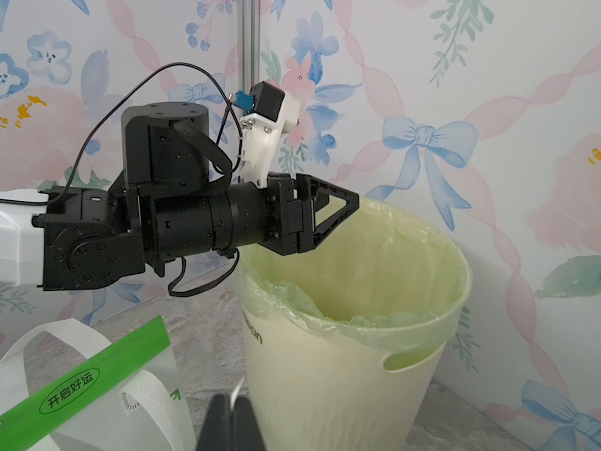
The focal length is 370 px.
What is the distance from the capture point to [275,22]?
73.0 centimetres

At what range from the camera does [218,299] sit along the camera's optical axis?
809 millimetres

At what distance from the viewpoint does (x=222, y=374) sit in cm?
65.0

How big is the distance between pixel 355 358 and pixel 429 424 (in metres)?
0.346

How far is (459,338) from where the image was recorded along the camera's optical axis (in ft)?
2.173

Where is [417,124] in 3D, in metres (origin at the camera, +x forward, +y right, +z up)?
(0.609, 0.178, 0.150)

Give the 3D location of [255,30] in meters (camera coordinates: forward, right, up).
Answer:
(0.760, -0.099, 0.388)

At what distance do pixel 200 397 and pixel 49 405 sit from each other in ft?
1.152

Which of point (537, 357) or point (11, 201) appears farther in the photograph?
point (537, 357)

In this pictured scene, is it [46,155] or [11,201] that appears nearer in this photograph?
[11,201]

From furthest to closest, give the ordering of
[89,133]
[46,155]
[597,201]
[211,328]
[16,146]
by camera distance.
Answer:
[211,328], [89,133], [46,155], [16,146], [597,201]

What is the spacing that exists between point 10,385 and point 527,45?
0.683 m

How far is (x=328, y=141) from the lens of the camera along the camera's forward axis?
0.734 m

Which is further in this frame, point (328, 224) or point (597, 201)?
point (597, 201)

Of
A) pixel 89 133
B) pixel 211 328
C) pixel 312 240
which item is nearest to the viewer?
pixel 312 240

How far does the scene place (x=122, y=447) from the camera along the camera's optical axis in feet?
1.099

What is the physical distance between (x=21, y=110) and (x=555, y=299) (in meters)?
0.816

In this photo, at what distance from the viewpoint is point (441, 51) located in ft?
1.821

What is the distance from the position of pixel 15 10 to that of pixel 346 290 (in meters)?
0.630

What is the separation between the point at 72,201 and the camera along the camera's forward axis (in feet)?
0.881

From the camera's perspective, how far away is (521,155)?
1.739 feet

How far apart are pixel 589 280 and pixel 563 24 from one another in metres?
0.286

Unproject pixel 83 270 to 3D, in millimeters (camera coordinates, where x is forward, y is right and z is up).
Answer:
(260, -166, -32)
